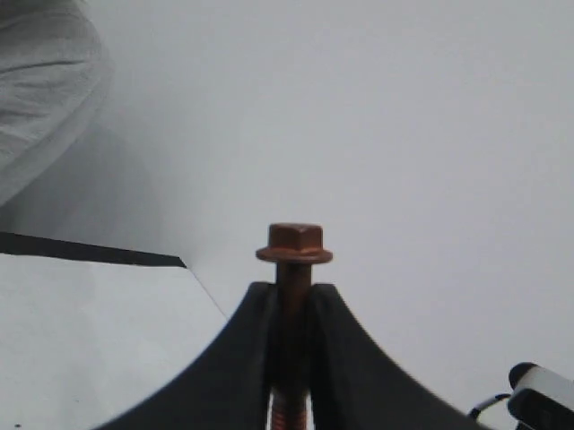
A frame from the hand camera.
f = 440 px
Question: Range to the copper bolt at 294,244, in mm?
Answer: roughly 114 millimeters

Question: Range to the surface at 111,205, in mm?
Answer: roughly 937 millimeters

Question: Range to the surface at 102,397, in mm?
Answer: roughly 485 millimeters

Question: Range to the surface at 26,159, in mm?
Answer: roughly 478 millimeters

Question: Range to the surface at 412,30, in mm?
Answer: roughly 643 millimeters

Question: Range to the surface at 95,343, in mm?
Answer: roughly 542 millimeters

